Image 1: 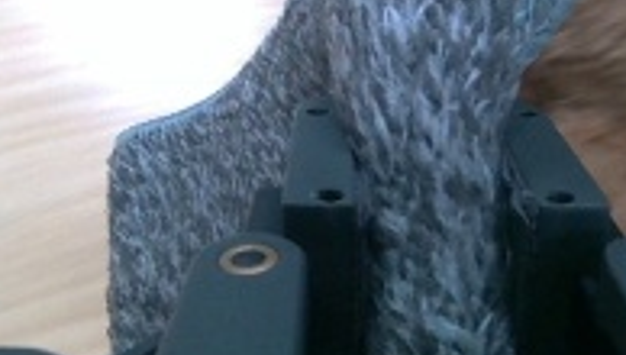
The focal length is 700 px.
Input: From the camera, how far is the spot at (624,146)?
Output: From the lens, the spot at (624,146) is about 22.6 cm away.
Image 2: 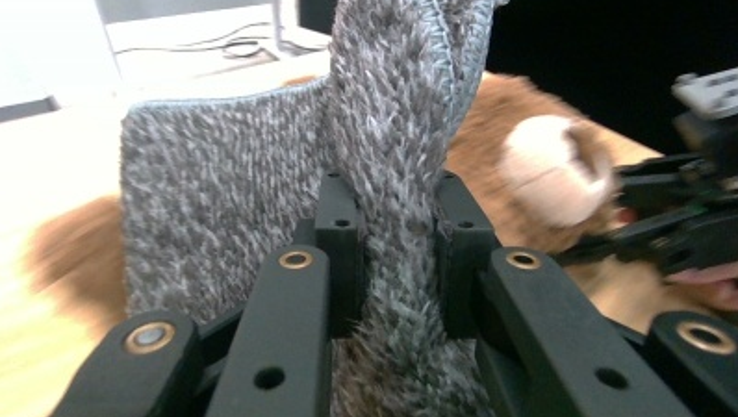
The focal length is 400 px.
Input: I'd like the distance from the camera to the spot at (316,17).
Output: Along the camera's viewing axis, the spot at (316,17) is 206.2 cm out.
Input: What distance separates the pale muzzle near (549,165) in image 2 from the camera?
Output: In camera coordinates, the pale muzzle near (549,165) in image 2 has a depth of 21.6 cm.
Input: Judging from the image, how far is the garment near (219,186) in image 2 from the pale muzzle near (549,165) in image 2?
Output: The pale muzzle near (549,165) in image 2 lies at a distance from the garment near (219,186) in image 2 of about 16.7 cm.
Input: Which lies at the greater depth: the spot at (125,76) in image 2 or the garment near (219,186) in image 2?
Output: Between the spot at (125,76) in image 2 and the garment near (219,186) in image 2, the object deeper in the scene is the spot at (125,76) in image 2.
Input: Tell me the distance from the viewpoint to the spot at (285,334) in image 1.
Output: The spot at (285,334) in image 1 is at a depth of 6.6 cm.
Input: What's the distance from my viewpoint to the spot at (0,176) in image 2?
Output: Measured from the camera, the spot at (0,176) in image 2 is 32.6 cm away.
